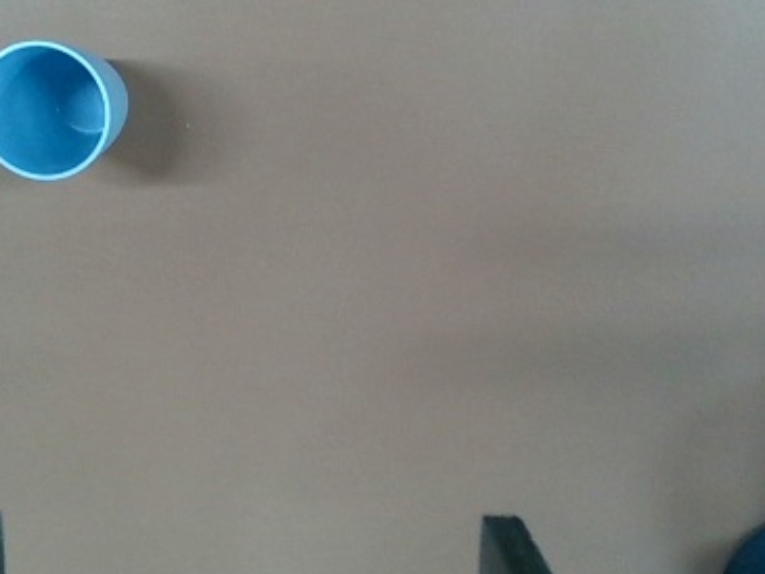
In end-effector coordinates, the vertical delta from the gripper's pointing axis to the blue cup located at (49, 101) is 10.8 cm up.
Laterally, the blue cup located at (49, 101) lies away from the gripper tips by 15.6 cm to the left.
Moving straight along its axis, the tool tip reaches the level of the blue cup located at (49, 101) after 39.8 cm.
